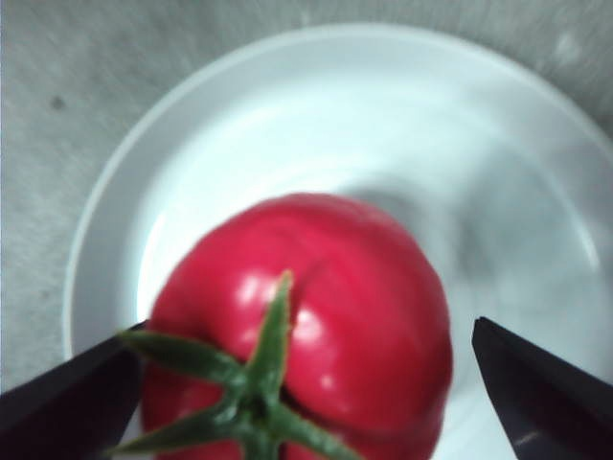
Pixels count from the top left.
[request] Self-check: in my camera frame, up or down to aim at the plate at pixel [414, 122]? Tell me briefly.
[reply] Up, in the camera frame.
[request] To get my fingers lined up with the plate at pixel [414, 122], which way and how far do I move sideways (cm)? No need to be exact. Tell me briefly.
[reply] From here, 3 centimetres right.
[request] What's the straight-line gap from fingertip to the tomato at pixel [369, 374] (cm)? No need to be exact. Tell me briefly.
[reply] It measures 4 centimetres.
